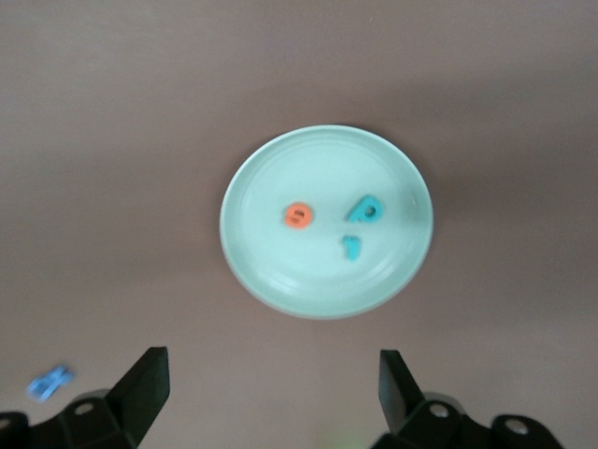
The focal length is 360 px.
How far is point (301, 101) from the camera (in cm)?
31.6
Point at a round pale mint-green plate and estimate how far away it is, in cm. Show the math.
Position in the image: (324, 167)
Endpoints: (220, 222), (432, 222)
Span in the image = 432 − 220 = 212 px
Actual span ≈ 19.8 cm
Depth = focal length × actual span / span in the image = 360 × 19.8 / 212 = 33.6 cm
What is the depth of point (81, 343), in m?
0.44
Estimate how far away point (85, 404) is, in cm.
10.7
